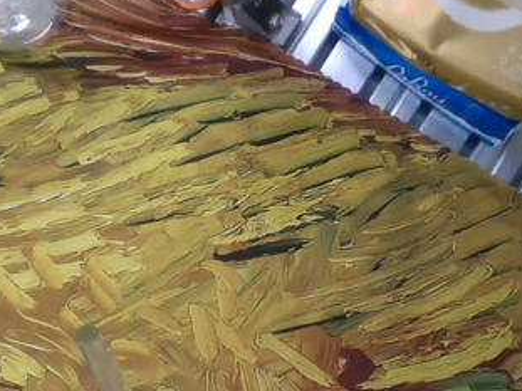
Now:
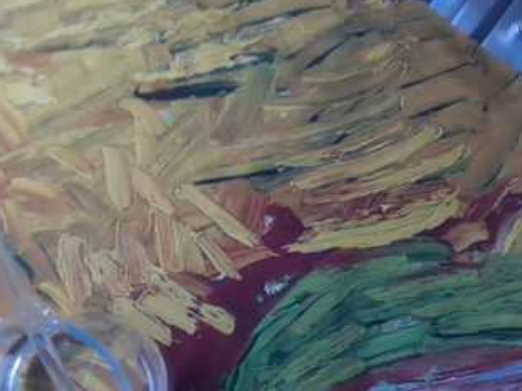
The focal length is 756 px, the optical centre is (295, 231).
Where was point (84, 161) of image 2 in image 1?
[174, 320]
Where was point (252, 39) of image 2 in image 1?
[315, 199]
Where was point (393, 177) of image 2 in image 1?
[451, 314]
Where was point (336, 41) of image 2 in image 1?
[390, 196]
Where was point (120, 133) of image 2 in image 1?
[203, 292]
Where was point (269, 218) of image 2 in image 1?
[342, 360]
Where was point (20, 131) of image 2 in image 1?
[116, 297]
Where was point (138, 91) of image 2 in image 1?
[217, 253]
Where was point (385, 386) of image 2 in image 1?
out of view
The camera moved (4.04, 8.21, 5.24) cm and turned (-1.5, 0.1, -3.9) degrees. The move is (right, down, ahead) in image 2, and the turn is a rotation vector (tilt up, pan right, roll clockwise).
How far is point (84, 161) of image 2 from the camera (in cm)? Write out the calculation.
Match in image 1: (174, 320)
Lens distortion: small
Corrected for the turn = (174, 320) rotated by (1.5, -0.1, 3.9) degrees = (168, 292)
Parallax in y = 292 - 161 = 131 px
Pixels from centre = 292 - 231 = 61 px
Depth = (focal length · move down - pixels from centre · move ahead) / parallax = (756 · 8.21 - 61 · 5.24) / 131 = (6206.76 - 319.64) / 131 = 5887.12 / 131 = 44.9 cm
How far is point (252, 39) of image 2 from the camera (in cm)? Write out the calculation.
Match in image 1: (315, 199)
Lens distortion: small
Corrected for the turn = (315, 199) rotated by (1.5, -0.1, 3.9) degrees = (317, 181)
Parallax in y = 181 - 39 = 142 px
Pixels from centre = 181 - 231 = -50 px
Depth = (focal length · move down - pixels from centre · move ahead) / parallax = (756 · 8.21 - (-50) · 5.24) / 142 = (6206.76 - (-262)) / 142 = 6468.76 / 142 = 45.6 cm
